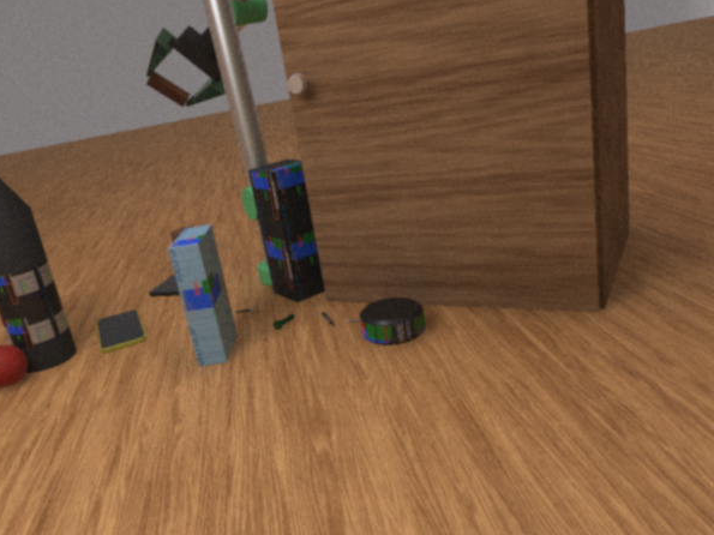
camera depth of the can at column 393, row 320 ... 0.849 meters
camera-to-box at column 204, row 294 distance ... 0.850 meters
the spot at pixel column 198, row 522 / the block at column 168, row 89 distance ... 1.030 meters
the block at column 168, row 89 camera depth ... 1.373 meters
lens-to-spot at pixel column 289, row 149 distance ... 2.691 meters
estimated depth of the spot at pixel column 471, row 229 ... 0.892 meters
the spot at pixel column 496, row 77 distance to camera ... 0.809 meters
